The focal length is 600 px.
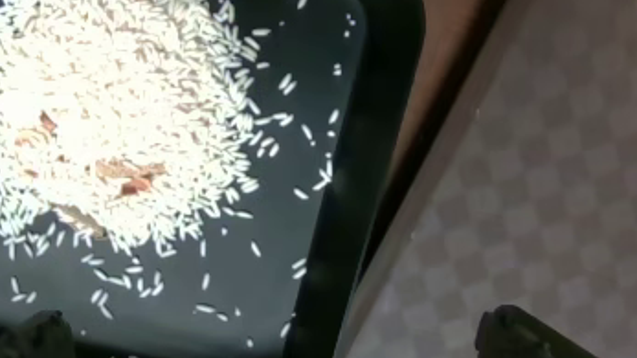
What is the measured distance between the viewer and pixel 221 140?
22.2cm

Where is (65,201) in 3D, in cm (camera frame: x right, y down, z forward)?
(-9.6, 0.8, 21.9)

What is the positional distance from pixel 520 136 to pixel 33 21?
18.8 centimetres

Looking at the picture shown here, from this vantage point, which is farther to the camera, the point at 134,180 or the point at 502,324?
the point at 134,180

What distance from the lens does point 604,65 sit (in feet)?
0.771

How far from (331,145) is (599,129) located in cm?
10.6

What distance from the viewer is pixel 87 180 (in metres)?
0.218

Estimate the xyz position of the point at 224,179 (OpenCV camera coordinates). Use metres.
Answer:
(-0.036, 0.000, 0.226)

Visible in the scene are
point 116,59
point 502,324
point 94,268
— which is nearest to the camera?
point 502,324

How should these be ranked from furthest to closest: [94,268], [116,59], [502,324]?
[94,268], [116,59], [502,324]

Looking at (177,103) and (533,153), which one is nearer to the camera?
(177,103)

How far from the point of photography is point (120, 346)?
238 mm

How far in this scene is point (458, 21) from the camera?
0.224 metres

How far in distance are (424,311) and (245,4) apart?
141 mm

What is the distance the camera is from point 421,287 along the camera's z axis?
0.247 metres

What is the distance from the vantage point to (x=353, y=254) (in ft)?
0.749

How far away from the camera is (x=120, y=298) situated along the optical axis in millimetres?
233

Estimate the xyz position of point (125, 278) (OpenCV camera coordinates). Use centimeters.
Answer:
(-7.6, 3.8, 23.1)

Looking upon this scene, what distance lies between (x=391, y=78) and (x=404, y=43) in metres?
0.013

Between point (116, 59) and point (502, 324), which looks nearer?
point (502, 324)

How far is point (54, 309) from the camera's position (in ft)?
0.757

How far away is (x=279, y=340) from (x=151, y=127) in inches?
3.94

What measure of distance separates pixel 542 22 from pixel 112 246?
0.185 meters
